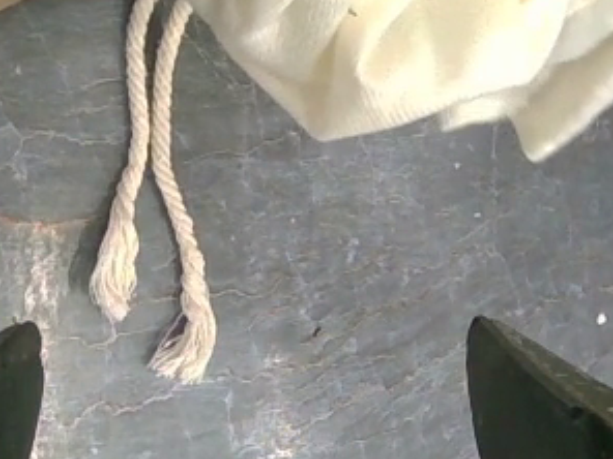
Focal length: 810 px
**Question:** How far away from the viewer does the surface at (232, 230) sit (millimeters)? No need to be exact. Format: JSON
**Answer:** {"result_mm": 296}

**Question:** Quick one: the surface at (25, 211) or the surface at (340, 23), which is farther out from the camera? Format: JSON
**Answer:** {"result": "surface at (25, 211)"}

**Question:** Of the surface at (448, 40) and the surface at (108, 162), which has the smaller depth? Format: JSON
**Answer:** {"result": "surface at (448, 40)"}

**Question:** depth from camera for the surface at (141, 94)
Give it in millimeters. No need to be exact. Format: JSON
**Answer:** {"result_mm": 269}

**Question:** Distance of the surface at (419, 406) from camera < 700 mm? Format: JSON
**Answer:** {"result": true}

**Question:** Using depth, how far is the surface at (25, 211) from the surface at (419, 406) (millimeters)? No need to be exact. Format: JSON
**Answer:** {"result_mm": 194}

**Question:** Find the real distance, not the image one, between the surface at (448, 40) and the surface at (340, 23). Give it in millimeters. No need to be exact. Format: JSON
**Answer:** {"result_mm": 24}

